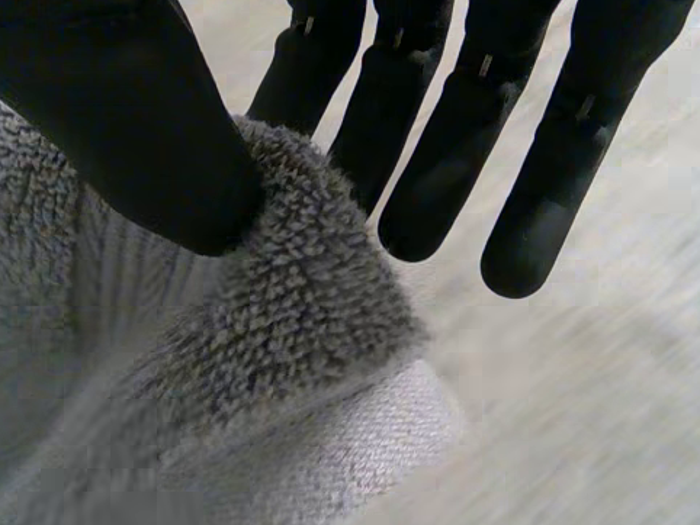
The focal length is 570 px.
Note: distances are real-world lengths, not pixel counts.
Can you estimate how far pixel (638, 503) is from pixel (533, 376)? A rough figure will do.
About 13 cm.
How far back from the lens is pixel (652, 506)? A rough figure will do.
About 45 cm.
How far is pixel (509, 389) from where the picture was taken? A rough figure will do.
About 49 cm.
